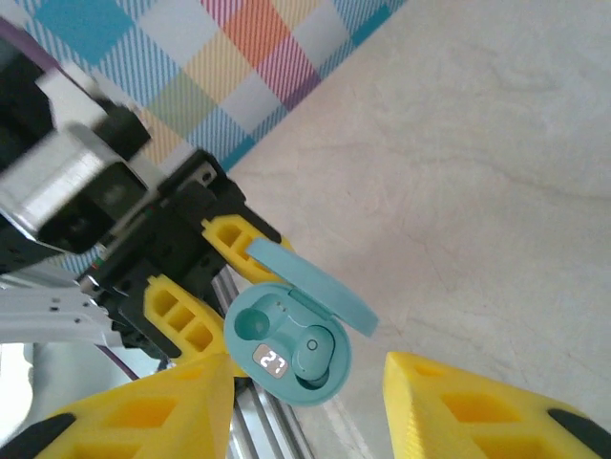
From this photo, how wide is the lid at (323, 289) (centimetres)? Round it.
~1 cm
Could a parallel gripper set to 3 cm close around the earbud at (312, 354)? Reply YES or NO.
YES
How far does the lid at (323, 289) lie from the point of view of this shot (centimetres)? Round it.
~13 cm
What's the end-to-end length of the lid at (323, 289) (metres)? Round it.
~0.06 m
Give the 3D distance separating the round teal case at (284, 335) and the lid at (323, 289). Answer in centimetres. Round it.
~4 cm
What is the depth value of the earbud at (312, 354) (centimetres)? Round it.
~15 cm
